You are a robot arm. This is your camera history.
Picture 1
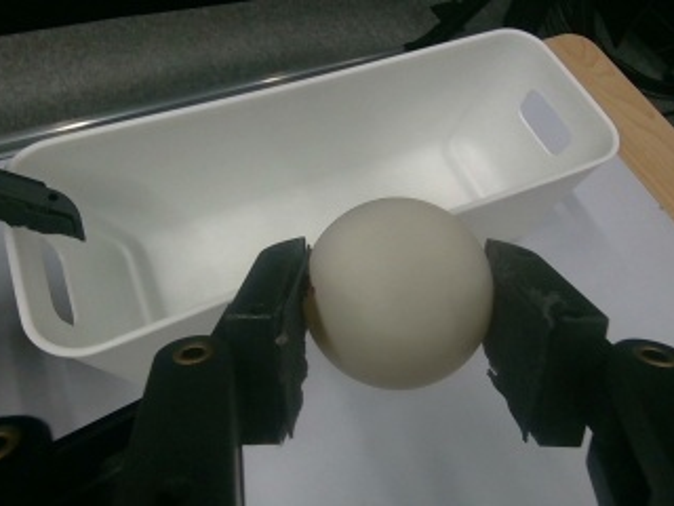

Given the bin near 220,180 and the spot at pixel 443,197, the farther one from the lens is the spot at pixel 443,197.
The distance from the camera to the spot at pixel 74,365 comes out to 24.7 centimeters.
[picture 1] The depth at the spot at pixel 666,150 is 38.2 centimeters.
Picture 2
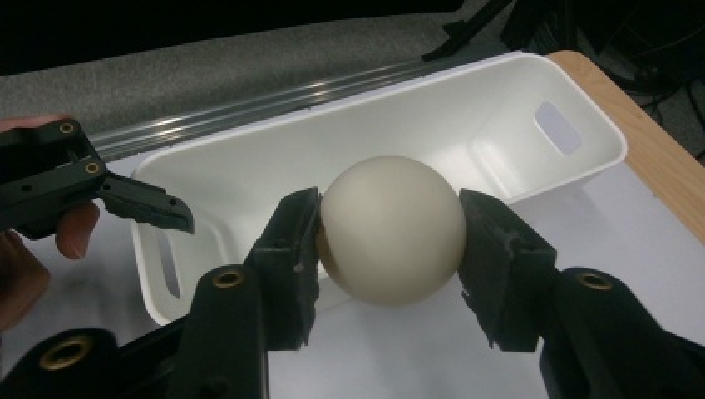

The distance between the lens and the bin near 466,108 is 27.5 centimeters.
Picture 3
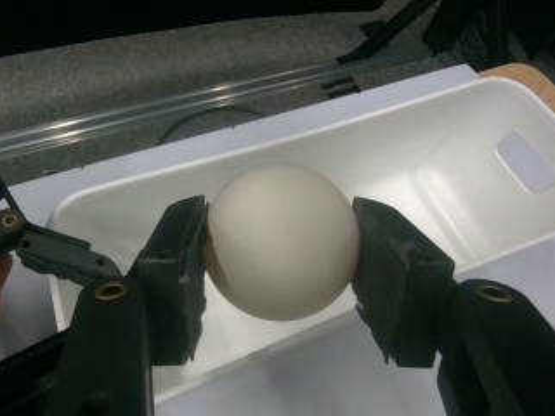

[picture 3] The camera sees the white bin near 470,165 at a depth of 28.2 centimeters.
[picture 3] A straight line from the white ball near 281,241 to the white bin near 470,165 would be 24.2 centimeters long.
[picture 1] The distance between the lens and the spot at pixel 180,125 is 21.5 centimeters.
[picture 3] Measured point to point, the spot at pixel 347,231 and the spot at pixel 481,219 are 23.2 centimeters apart.
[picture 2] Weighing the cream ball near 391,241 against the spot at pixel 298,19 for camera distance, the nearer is the cream ball near 391,241.
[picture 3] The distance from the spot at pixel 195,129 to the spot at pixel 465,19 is 92.9 centimeters.
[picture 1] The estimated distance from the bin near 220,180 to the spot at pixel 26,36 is 141.1 centimeters.
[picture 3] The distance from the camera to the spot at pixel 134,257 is 23.9 centimeters.
